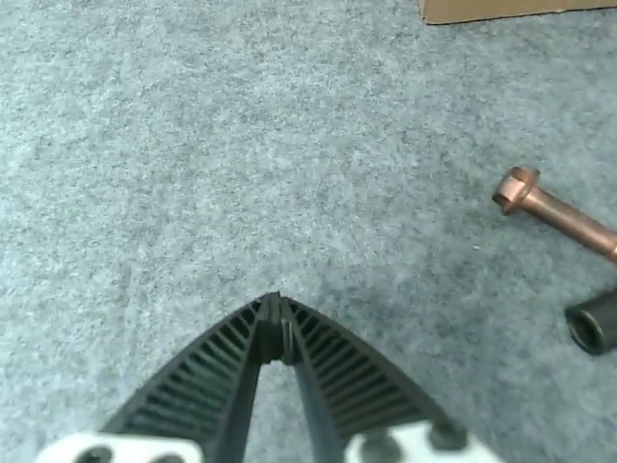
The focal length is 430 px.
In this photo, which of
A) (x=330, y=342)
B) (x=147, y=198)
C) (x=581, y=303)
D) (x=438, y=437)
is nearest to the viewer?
(x=438, y=437)

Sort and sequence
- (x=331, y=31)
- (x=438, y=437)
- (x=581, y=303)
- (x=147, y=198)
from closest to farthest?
(x=438, y=437) → (x=581, y=303) → (x=147, y=198) → (x=331, y=31)

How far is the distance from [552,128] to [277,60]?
0.432 ft

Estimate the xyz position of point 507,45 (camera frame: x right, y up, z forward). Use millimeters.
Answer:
(97, 90, 211)

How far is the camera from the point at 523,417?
0.149m

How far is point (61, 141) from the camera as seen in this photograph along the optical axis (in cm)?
20.8

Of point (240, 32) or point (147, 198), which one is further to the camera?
point (240, 32)

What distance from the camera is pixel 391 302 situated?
0.167m

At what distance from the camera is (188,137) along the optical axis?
203 mm

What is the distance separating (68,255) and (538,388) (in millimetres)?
190

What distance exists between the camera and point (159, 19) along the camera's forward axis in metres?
0.235

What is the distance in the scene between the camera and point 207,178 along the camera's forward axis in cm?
19.4

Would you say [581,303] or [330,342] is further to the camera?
[581,303]

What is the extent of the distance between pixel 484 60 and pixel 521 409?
0.155 meters

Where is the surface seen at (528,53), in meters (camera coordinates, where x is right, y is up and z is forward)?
(0.106, 0.085, 0.208)

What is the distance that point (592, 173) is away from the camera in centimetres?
18.1

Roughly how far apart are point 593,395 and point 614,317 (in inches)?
1.13

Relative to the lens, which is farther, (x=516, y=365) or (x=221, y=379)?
(x=516, y=365)

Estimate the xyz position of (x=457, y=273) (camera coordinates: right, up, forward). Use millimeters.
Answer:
(58, -16, 169)

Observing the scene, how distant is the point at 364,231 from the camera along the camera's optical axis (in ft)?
0.586

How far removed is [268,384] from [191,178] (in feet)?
0.311

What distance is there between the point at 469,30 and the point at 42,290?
0.752 feet

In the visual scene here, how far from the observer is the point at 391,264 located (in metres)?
0.173
